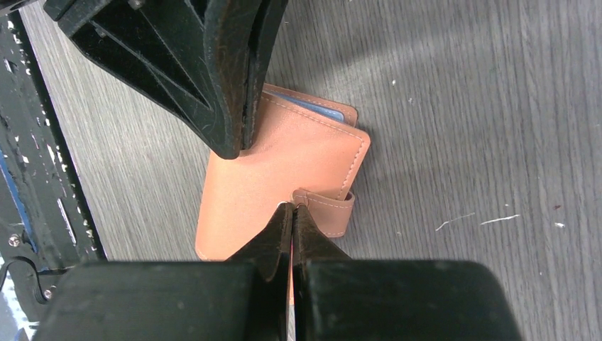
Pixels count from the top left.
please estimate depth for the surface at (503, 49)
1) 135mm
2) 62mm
1
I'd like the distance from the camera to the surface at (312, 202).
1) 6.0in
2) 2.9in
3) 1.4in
1
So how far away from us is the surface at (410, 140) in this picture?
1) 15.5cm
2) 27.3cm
1
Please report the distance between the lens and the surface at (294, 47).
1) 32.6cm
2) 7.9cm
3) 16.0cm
3
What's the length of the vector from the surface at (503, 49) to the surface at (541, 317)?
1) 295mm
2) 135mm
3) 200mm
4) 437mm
2
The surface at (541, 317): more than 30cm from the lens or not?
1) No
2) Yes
1
